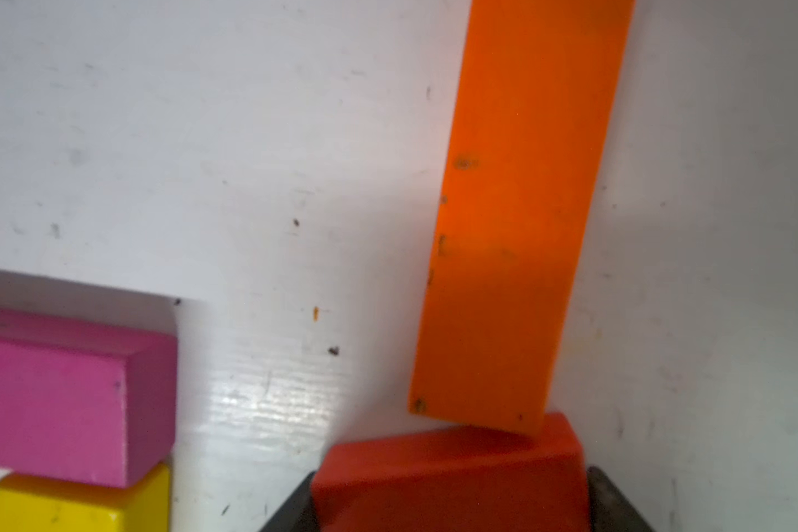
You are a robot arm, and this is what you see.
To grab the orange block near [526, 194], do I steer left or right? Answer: right
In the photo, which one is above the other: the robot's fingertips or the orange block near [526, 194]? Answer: the orange block near [526, 194]
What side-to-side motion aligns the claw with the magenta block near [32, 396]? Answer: 8.5 centimetres left
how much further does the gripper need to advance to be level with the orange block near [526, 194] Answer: 0.8 centimetres
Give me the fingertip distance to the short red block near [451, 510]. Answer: 1.9 centimetres
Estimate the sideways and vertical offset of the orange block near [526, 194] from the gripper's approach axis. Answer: 1.5 centimetres right and 6.9 centimetres up
